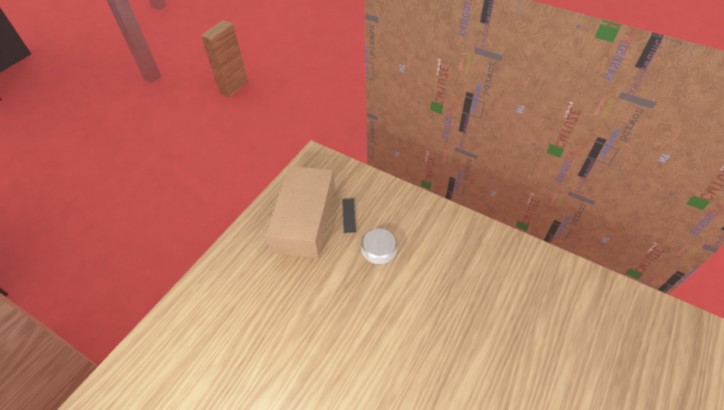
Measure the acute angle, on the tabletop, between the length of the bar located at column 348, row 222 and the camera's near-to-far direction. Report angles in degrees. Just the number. 2
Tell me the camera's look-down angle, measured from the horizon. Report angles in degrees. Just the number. 52
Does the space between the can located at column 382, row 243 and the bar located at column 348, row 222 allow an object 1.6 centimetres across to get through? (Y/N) Y
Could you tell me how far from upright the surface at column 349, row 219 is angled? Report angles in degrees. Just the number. 90
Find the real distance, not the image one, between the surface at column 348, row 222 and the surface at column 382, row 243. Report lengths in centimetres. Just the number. 11.6
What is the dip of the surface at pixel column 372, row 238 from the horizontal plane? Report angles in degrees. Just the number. 0
